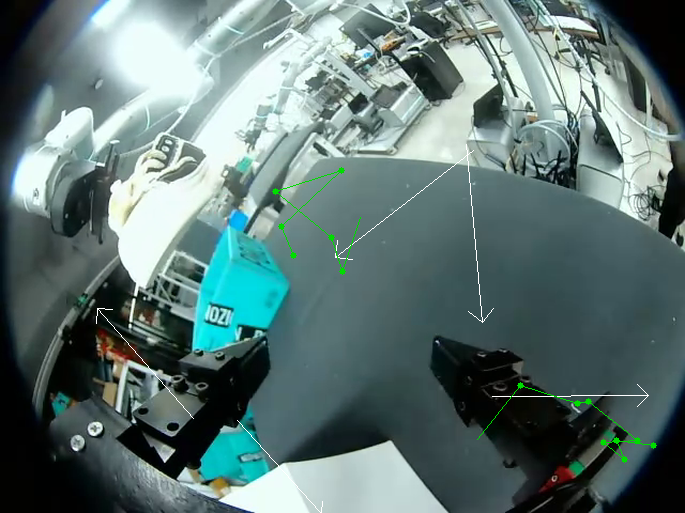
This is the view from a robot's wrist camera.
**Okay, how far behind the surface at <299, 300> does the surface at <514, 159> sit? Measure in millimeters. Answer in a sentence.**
The camera's distance to the surface at <514, 159> is greater than its distance to the surface at <299, 300> by 275 millimeters.

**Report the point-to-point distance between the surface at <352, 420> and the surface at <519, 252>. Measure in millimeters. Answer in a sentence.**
The Euclidean distance from the surface at <352, 420> to the surface at <519, 252> measures 293 millimeters.

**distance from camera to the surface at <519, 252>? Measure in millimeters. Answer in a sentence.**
The distance between the lens and the surface at <519, 252> is 194 millimeters.

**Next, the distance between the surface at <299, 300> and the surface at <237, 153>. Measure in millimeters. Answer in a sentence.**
The Euclidean distance from the surface at <299, 300> to the surface at <237, 153> measures 5421 millimeters.

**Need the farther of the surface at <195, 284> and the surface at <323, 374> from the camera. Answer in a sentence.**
Of the surface at <195, 284> and the surface at <323, 374>, the one sitting further away is the surface at <195, 284>.

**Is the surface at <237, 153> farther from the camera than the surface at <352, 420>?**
Yes.

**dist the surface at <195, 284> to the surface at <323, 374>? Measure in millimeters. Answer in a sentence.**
The 3D distance between the surface at <195, 284> and the surface at <323, 374> comes to 3963 millimeters.

